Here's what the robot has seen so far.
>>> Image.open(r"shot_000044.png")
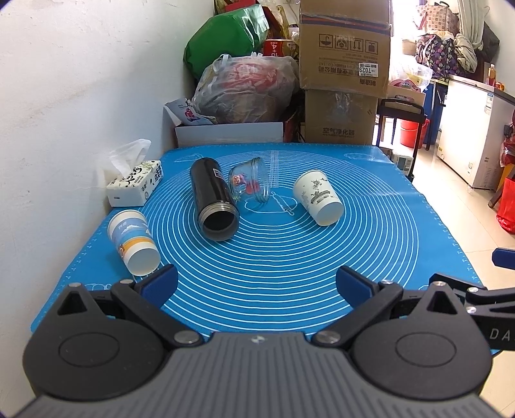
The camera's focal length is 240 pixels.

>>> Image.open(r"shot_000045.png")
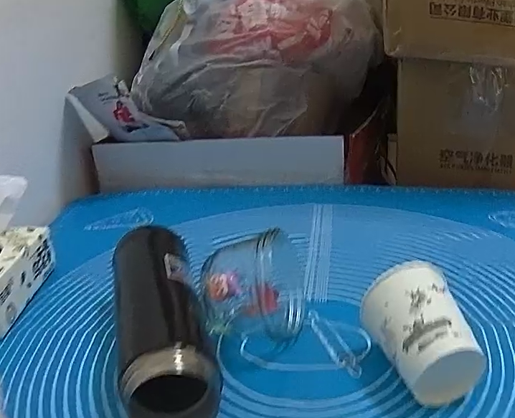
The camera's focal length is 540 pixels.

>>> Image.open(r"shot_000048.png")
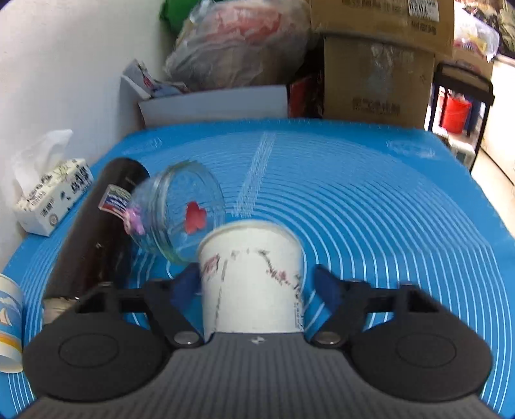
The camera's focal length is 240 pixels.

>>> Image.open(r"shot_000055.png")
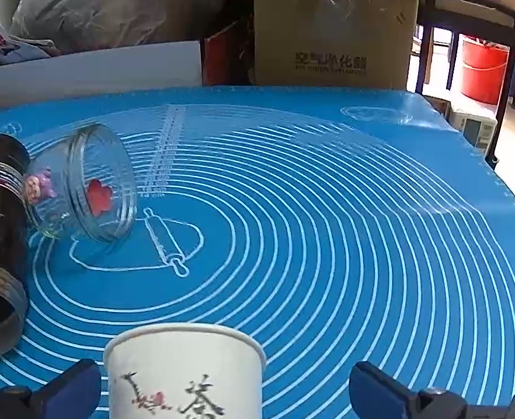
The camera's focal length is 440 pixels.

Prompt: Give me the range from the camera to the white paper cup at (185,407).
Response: ~12.8 centimetres

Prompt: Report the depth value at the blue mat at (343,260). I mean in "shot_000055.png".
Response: ~28.3 centimetres

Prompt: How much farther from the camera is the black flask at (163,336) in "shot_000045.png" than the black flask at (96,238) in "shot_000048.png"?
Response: 15.9 centimetres

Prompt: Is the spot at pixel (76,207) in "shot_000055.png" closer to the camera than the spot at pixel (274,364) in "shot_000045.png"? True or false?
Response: true

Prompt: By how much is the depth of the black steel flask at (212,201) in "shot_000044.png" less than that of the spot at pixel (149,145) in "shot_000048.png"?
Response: 6.9 centimetres

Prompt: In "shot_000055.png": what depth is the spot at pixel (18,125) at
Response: ~50.3 centimetres

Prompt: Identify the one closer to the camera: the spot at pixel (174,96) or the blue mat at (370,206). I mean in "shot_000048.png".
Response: the blue mat at (370,206)

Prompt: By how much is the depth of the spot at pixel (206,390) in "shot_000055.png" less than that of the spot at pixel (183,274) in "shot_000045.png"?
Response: 25.2 centimetres

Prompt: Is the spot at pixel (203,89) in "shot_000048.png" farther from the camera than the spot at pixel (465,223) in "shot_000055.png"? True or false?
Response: true

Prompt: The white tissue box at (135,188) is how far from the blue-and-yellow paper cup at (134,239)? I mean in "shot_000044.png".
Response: ~18.1 centimetres

